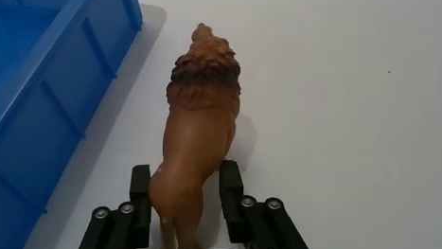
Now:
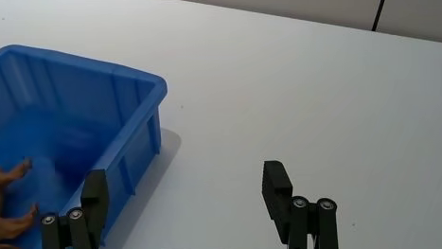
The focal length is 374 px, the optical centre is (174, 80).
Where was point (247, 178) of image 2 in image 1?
[251, 39]
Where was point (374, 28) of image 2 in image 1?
out of view
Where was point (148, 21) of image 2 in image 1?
out of view
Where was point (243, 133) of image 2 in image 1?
out of view
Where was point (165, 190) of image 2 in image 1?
[153, 68]
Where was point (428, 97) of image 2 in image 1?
out of view
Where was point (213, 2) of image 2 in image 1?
out of view
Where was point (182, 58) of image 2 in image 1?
out of view
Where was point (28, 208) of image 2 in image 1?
out of view
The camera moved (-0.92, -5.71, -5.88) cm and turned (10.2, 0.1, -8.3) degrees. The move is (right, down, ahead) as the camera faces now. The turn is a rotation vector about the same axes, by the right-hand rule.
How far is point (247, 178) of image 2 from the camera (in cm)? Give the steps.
Same point in image 1: (251, 39)
Lens distortion: small
With the camera's turn undone = (251, 39) rotated by (-10.2, -0.1, 8.3) degrees = (251, 117)
Parallax in y = 117 − 178 = -61 px
Pixels from centre = 117 − 80 = 37 px
Depth = (focal length × move down − pixels from centre × move ahead) ÷ parallax = (374 × (-5.71) − 37 × (-5.88)) ÷ (-61) = (-2135.54 − (-217.56)) ÷ (-61) = -1917.98 ÷ (-61) = 31.4 cm
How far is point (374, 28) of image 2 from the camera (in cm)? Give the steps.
Same point in image 1: out of view, so can't triangulate
Estimated depth ≈ 47.8 cm
